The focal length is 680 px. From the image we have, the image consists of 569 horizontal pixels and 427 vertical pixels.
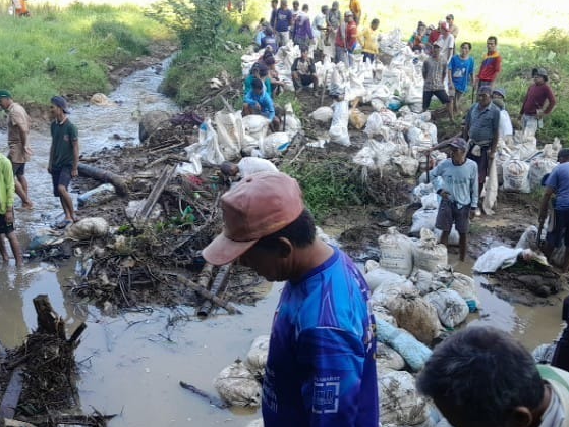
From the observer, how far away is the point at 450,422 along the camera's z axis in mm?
1622

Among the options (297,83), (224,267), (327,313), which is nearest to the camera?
(327,313)

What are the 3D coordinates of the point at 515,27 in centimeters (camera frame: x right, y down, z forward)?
(715, -579, 2148)

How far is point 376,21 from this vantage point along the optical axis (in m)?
15.0

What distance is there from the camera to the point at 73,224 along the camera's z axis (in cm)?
772

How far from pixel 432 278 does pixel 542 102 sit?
5176 millimetres

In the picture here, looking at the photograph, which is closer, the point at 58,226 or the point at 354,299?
the point at 354,299

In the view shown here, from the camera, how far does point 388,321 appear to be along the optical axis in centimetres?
575

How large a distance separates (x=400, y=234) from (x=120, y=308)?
3043 millimetres

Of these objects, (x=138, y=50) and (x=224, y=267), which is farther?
(x=138, y=50)

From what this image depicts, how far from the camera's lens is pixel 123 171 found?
9930 mm

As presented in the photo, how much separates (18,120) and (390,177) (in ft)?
15.7

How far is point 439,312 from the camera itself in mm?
6284

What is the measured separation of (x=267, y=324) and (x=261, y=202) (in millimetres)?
4585

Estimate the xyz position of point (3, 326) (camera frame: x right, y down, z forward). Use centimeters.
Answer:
(-257, 104, 611)

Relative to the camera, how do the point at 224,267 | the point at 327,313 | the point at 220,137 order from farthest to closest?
the point at 220,137 → the point at 224,267 → the point at 327,313

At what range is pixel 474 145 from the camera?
8.58 meters

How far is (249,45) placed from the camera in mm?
18198

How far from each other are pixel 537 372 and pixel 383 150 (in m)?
8.18

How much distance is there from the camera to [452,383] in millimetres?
1546

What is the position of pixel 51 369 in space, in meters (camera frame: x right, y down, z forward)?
(-1.69, 1.13, 4.86)

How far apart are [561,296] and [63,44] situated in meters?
13.6

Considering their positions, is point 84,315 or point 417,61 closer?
point 84,315
